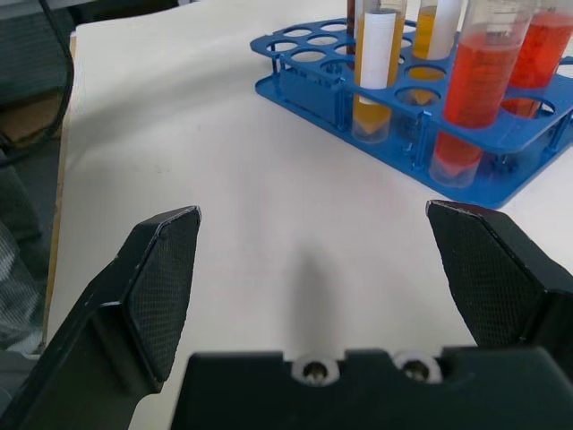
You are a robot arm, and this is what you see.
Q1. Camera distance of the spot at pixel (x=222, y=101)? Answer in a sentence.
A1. It's about 13.1 in away.

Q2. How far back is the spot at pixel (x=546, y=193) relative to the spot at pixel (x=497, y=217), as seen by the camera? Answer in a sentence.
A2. The spot at pixel (x=546, y=193) sits 5.2 in further back.

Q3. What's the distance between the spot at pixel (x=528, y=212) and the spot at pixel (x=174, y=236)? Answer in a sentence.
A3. The distance is about 8.0 in.

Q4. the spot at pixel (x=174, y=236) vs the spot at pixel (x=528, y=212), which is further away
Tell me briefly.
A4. Looks like the spot at pixel (x=528, y=212).

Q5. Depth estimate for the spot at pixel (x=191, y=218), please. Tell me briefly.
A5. Maybe 3.8 in.

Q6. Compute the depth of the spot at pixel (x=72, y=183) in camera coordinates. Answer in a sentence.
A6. The depth is 10.6 in.

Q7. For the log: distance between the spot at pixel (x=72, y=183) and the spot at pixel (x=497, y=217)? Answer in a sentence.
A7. It's about 11.2 in.

